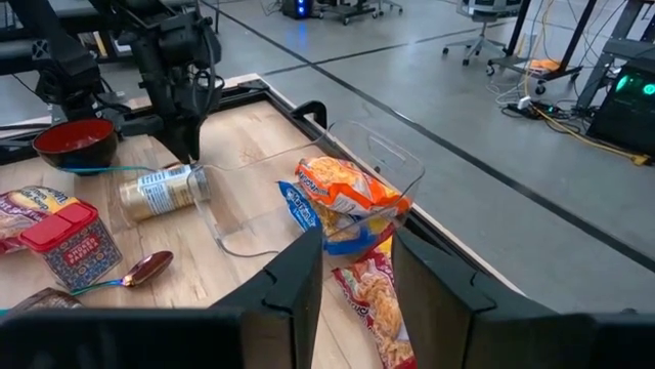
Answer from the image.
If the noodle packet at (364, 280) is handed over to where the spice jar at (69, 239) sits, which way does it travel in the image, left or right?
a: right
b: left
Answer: b
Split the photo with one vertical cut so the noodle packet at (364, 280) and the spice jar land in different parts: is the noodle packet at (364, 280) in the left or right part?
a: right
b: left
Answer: a
